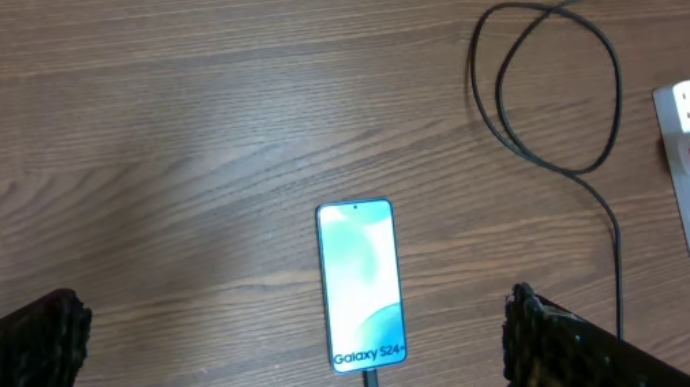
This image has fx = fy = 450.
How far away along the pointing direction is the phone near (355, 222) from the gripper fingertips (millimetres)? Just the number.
282
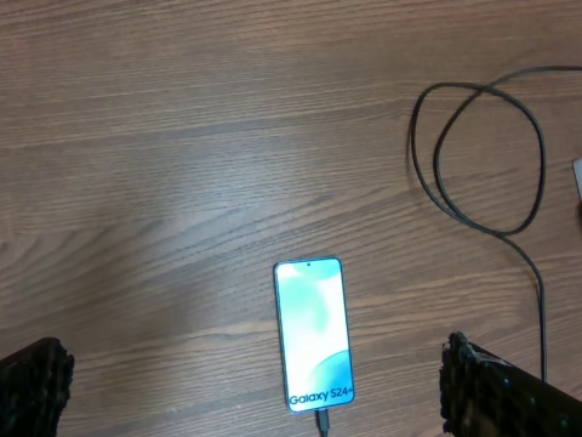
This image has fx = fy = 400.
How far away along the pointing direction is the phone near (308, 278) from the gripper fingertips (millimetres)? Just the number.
282
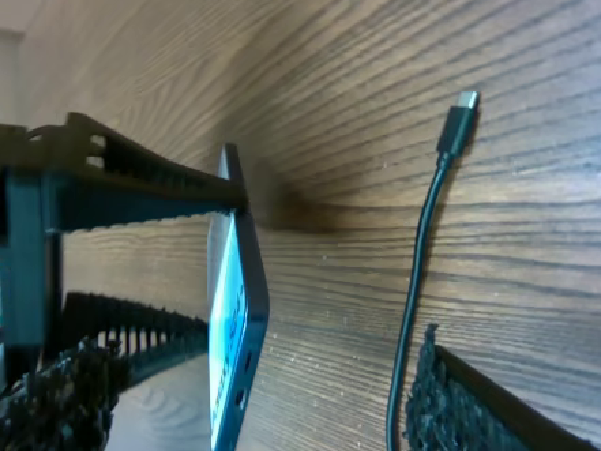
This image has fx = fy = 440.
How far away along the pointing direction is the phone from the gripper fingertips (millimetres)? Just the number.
34
